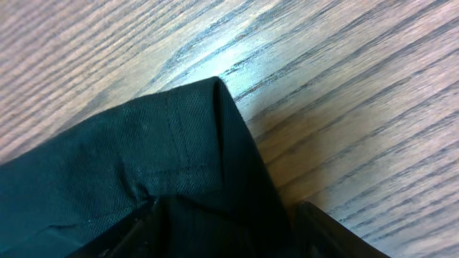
planar TCP move to the dark fabric near (x=165, y=147): 1.0 in to the left, then 0.9 in up.
fingers to the dark fabric near (x=165, y=147) forward along the gripper's pointing direction: 0.6 in.
